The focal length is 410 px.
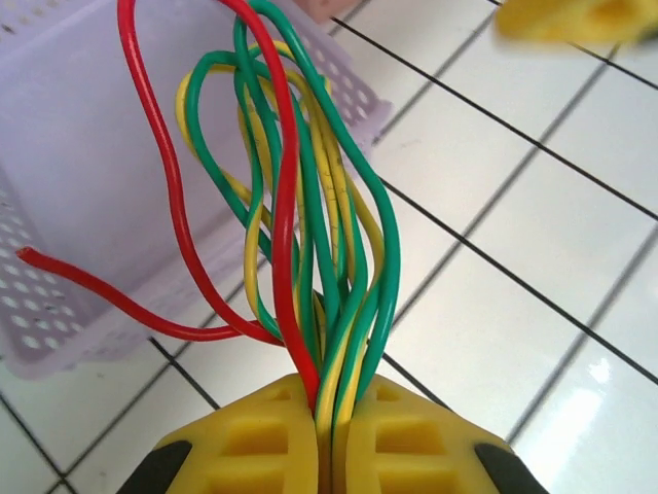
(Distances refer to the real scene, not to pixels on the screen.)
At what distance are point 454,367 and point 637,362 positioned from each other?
0.381 feet

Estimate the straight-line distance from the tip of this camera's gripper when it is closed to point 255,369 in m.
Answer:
0.196

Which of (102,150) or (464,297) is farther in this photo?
(102,150)

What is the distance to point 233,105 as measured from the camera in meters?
0.342

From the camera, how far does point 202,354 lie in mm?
283

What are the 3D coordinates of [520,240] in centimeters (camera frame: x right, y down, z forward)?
(13.9, -0.6, 29.0)

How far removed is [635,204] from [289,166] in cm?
31.6

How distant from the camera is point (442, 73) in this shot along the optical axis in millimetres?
338

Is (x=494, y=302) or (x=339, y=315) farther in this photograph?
(x=494, y=302)

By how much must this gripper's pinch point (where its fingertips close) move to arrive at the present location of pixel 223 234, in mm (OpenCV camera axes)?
(-64, -43, 151)

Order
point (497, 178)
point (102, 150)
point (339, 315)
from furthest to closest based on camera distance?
point (102, 150) → point (497, 178) → point (339, 315)

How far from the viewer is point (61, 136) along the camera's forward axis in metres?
0.347

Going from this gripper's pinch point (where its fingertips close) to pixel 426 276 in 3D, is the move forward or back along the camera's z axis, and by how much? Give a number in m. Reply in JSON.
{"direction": "forward", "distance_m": 0.194}

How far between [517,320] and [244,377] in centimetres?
18.9

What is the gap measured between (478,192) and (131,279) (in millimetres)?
267

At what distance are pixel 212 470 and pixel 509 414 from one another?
248mm

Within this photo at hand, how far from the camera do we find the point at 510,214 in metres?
0.296

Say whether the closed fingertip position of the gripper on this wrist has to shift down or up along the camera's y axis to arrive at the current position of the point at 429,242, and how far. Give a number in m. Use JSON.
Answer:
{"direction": "up", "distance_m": 0.039}

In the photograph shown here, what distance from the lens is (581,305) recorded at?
0.894 feet

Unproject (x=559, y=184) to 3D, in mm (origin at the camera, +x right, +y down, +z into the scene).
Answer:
(173, -48, 300)

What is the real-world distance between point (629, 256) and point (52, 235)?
1.403 feet

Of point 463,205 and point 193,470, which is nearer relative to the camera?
point 193,470

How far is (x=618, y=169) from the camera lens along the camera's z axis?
0.984ft

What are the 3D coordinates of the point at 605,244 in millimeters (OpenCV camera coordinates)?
(196, -3, 284)

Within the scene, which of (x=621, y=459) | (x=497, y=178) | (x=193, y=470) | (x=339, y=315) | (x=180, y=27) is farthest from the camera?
(x=180, y=27)

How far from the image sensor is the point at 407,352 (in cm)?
27.3

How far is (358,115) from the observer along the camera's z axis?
274mm
